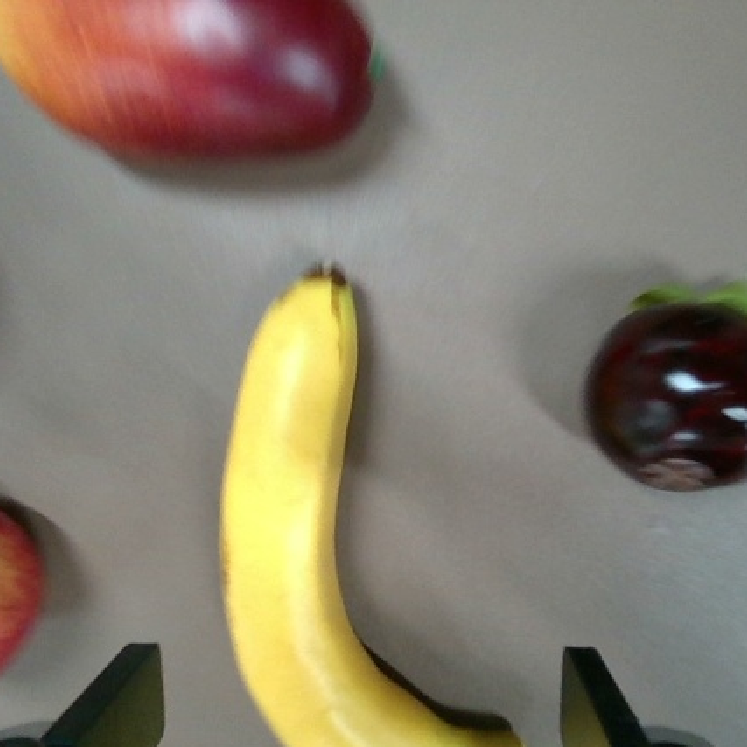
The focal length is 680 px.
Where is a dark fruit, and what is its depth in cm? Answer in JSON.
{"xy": [691, 392], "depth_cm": 18.7}
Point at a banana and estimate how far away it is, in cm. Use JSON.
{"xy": [350, 725], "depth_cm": 22.7}
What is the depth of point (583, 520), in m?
0.24
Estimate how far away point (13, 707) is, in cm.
27.5
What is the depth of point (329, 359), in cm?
21.3
